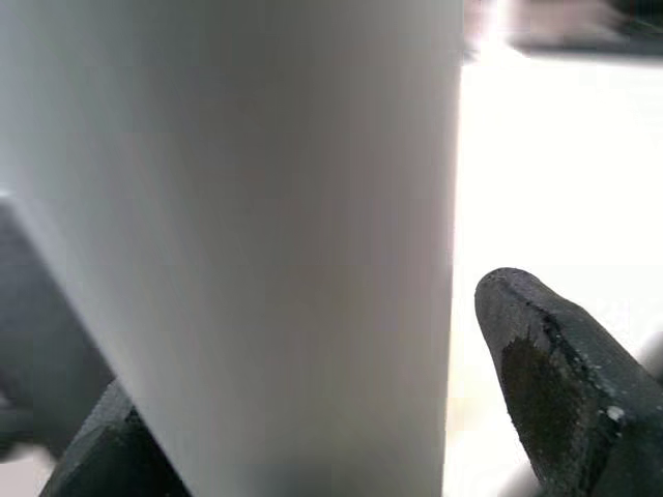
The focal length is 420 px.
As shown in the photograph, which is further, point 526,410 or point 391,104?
point 526,410

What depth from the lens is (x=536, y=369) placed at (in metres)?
0.071

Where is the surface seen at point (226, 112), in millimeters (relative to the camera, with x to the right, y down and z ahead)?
(-9, -11, 35)

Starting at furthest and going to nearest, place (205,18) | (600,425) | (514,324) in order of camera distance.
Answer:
(514,324) → (600,425) → (205,18)

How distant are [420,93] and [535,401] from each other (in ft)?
0.185

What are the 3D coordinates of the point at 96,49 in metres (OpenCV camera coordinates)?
(-0.017, -0.014, 0.030)

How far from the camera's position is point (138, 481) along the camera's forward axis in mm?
61

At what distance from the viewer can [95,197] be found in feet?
0.117

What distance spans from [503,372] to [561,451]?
0.021 m

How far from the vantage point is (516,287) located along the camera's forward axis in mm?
82

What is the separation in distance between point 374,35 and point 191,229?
2.5 cm

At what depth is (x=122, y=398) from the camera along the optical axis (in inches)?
2.55

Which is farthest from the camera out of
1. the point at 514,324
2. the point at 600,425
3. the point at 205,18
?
the point at 514,324

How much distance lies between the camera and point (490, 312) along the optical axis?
9.1 cm

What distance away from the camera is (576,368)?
60 mm

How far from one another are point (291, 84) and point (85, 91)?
1.6cm

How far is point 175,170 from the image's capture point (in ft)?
0.114

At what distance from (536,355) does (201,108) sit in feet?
0.215

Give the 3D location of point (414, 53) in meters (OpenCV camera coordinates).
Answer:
(0.008, -0.019, 0.041)

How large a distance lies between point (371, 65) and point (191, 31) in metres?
0.017

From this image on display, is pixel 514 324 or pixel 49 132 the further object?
pixel 514 324

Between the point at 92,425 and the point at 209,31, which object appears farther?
the point at 92,425

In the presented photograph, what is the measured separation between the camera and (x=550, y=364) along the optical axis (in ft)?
0.216
